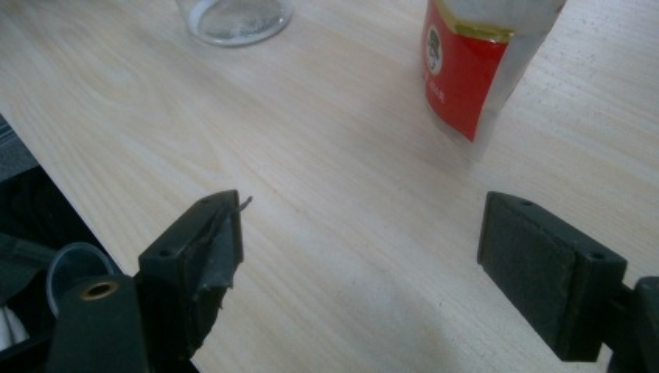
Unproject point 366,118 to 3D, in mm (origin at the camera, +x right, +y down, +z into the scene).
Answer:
(20, -36, 183)

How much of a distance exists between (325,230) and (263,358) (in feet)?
0.182

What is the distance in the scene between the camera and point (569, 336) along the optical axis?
6.6cm

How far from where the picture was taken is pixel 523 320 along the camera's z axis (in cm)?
12.4

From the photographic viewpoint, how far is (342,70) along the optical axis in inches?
8.16

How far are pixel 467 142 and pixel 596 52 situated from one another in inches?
4.53

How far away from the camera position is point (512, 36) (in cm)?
12.1

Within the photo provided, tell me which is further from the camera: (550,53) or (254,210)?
(550,53)

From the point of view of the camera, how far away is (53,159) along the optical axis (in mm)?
186

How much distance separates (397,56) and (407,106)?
0.045 meters

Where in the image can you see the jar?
[233,16]

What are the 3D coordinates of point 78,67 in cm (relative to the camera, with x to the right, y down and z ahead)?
(-17.5, -8.3, 23.4)

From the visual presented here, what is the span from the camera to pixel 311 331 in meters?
0.125

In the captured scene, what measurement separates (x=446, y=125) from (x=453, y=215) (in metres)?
0.052

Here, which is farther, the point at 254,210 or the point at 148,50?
the point at 148,50

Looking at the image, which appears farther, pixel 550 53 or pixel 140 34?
pixel 140 34

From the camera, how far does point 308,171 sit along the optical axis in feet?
0.552

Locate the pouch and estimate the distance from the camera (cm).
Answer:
(467, 70), 13.9 cm

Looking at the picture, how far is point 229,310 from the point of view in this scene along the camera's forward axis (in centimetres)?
13.2
